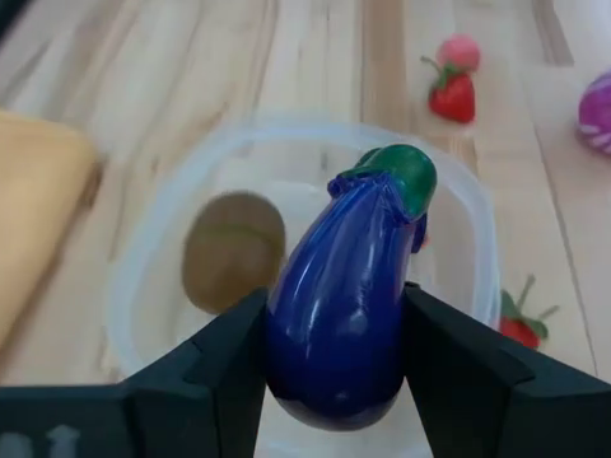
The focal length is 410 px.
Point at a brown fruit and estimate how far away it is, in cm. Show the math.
Pixel: (236, 237)
Edge pixels: (183, 252), (283, 252)
Apparent size = 283 − 183 = 100 px
Physical size ≈ 4.8 cm
Distance from the camera = focal length × physical size ÷ apparent size = 410 × 4.8 ÷ 100 = 19.7 cm
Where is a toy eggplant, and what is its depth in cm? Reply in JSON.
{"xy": [332, 364], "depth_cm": 8.1}
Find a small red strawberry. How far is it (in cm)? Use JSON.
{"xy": [522, 328], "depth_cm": 18.9}
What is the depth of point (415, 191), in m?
0.099
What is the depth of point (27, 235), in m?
0.239
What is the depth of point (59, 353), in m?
0.224
